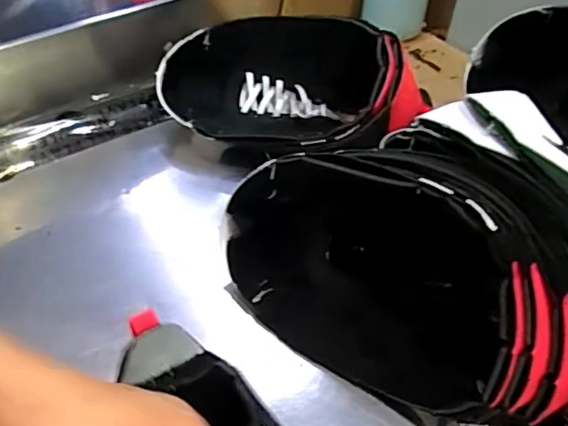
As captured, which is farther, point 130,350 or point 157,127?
point 157,127

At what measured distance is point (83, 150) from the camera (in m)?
0.597

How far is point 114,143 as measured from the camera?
2.002 feet

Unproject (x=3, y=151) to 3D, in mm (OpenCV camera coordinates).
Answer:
(-293, -64, 566)

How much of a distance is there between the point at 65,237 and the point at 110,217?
46 millimetres

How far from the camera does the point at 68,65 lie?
24.75 inches

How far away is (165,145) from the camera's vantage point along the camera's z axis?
615mm

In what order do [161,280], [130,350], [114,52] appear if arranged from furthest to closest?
[114,52], [161,280], [130,350]

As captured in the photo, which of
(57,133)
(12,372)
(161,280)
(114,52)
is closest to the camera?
(12,372)

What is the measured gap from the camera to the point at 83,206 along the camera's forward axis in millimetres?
536

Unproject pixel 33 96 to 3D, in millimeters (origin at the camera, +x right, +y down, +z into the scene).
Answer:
(-280, -130, 609)

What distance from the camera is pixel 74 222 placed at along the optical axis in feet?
1.698

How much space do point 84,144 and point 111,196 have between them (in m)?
0.096

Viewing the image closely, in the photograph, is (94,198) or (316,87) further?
(316,87)

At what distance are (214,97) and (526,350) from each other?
0.421 m

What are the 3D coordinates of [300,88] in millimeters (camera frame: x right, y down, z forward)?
(17, -138, 630)

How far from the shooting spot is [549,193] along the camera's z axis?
0.312 m

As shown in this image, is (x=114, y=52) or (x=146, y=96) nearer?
(x=146, y=96)

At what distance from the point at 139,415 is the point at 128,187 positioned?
35.3 centimetres

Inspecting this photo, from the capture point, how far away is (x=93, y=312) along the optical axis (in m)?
0.474

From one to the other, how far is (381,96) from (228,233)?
7.91 inches

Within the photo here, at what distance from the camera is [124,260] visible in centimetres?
50.5

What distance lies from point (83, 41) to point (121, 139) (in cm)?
11.6
